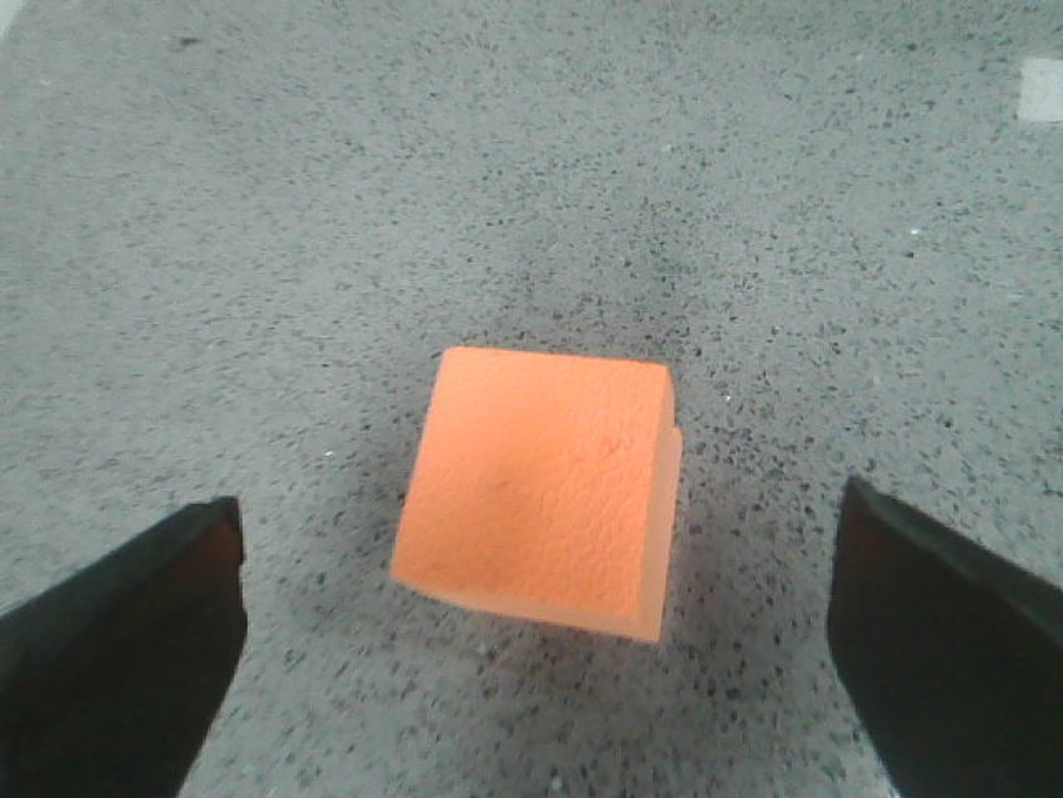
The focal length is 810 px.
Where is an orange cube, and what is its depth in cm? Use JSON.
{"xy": [540, 511], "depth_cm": 18.9}
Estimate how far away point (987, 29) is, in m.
0.282
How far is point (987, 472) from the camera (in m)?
0.228
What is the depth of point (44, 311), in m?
0.329
